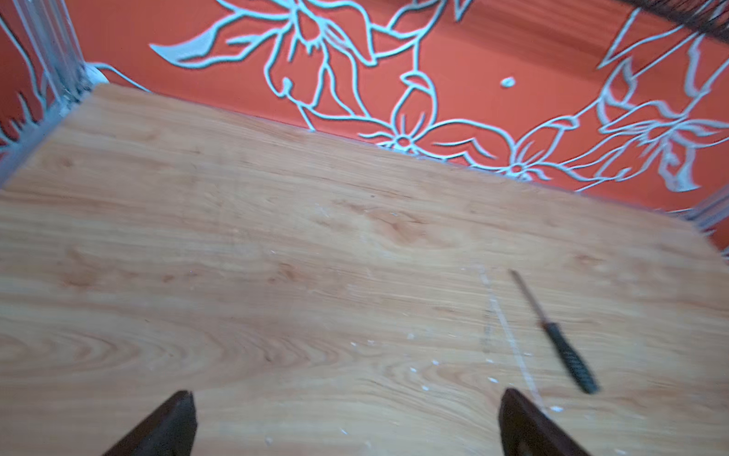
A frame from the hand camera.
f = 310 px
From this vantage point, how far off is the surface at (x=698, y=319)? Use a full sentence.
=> The z-distance from the camera to the surface at (x=698, y=319) is 0.499 m.
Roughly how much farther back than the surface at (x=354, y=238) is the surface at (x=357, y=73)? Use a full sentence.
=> The front-to-back separation from the surface at (x=354, y=238) back to the surface at (x=357, y=73) is 0.073 m.
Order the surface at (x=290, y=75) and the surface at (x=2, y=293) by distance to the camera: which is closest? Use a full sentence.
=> Depth-wise, of the surface at (x=290, y=75) and the surface at (x=2, y=293), the nearer is the surface at (x=2, y=293).
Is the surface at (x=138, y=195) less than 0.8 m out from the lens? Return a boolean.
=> true
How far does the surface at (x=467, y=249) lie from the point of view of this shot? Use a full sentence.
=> The distance from the camera to the surface at (x=467, y=249) is 0.438 m.
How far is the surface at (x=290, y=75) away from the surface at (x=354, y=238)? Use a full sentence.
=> As the crow flies, the surface at (x=290, y=75) to the surface at (x=354, y=238) is 0.254 m.
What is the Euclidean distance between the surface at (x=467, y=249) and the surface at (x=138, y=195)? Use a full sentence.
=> Going straight from the surface at (x=467, y=249) to the surface at (x=138, y=195) covers 0.413 m.
